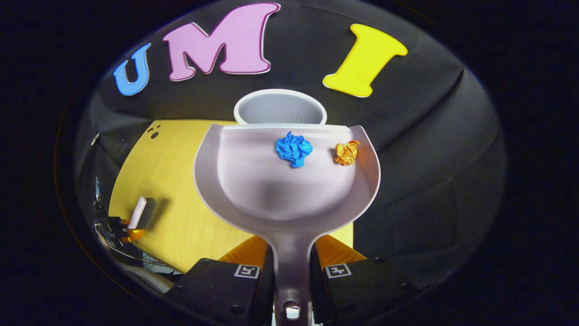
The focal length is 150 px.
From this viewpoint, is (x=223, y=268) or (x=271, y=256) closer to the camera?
(x=223, y=268)

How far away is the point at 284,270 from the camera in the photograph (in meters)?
0.078

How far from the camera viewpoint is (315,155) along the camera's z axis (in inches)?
6.94

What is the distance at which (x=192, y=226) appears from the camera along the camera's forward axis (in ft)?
1.013

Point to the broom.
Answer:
[137, 213]

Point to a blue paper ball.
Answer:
(294,148)

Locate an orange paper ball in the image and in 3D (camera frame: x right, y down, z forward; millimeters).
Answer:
[347,152], at (70, -19, 167)

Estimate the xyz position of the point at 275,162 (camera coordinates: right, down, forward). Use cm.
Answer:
(-1.8, -0.5, 17.3)

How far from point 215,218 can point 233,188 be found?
26.9 centimetres

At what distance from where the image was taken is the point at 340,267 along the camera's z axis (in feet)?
0.200

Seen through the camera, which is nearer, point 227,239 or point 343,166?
point 343,166

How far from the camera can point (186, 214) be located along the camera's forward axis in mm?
322

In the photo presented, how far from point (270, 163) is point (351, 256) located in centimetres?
14.0

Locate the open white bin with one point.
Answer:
(280, 109)

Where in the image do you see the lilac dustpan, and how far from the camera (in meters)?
(280, 190), 0.162 meters

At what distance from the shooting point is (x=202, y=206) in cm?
34.9

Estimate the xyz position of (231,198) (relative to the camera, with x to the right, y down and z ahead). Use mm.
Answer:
(-67, 40, 150)

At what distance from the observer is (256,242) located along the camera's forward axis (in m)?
0.105

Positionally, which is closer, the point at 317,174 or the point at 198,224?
the point at 317,174

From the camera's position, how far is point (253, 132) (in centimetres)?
17.7

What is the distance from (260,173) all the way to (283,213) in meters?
0.059

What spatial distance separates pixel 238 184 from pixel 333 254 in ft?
0.425
